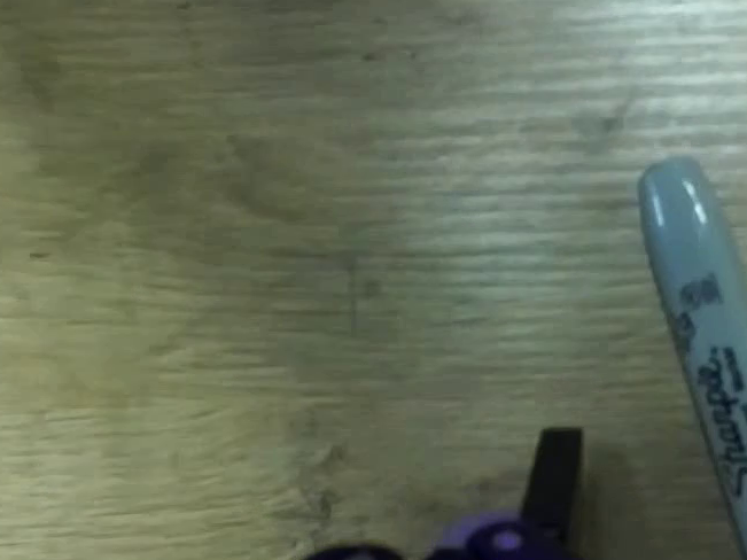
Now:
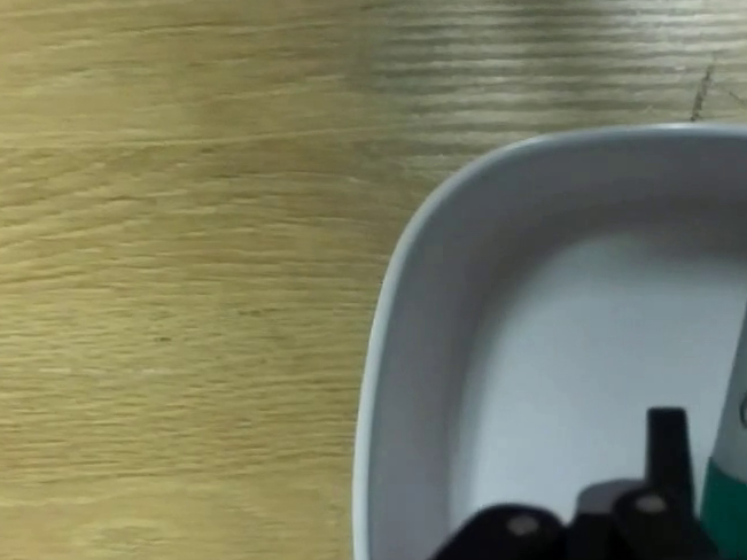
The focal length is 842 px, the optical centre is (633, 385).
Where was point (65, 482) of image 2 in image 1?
out of view
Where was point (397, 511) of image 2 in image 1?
out of view
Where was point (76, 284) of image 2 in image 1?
out of view
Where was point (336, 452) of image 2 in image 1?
out of view
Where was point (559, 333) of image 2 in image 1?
out of view
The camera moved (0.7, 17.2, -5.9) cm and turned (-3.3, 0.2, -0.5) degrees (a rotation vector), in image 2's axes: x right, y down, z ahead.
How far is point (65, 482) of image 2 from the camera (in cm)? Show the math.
In image 1: out of view, so can't triangulate
Estimated depth ≈ 27.3 cm
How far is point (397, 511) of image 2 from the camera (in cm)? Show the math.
In image 1: out of view, so can't triangulate
Estimated depth ≈ 22.8 cm
